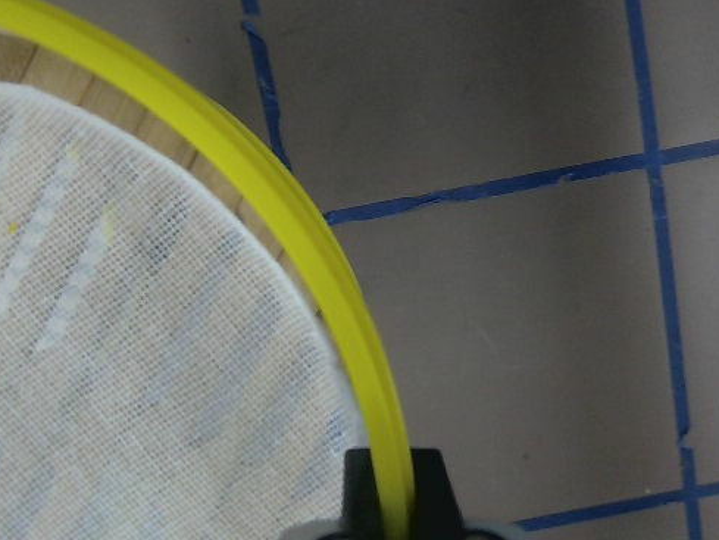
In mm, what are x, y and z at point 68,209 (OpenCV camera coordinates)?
(-66, -14, 153)

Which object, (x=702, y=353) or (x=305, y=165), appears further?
(x=702, y=353)

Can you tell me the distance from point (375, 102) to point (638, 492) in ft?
1.083

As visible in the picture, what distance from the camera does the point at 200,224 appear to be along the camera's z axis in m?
0.152

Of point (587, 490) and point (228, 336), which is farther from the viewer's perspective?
point (587, 490)

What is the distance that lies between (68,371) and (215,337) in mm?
38

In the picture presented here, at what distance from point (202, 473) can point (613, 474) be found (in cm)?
39.9

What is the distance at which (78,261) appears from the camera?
6.18 inches

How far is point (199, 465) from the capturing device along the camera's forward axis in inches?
6.58

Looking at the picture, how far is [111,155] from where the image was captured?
14.7 cm

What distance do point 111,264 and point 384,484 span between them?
7.9 cm

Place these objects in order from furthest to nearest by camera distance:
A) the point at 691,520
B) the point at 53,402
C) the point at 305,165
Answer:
the point at 691,520
the point at 305,165
the point at 53,402

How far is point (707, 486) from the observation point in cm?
49.4

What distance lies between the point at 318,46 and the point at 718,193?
28.1 cm

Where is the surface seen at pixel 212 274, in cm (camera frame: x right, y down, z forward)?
(-3.4, 0.1, 15.5)

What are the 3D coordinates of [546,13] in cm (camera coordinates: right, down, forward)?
(11.8, -16.2, 42.6)

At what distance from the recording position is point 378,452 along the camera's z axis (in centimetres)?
13.4

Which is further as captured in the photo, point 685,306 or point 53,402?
point 685,306

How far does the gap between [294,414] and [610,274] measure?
1.159 ft

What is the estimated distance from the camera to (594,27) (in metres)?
0.429

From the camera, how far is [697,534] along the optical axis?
0.501 m

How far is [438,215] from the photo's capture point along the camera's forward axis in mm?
447

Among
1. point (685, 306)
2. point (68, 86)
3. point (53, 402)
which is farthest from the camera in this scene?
point (685, 306)
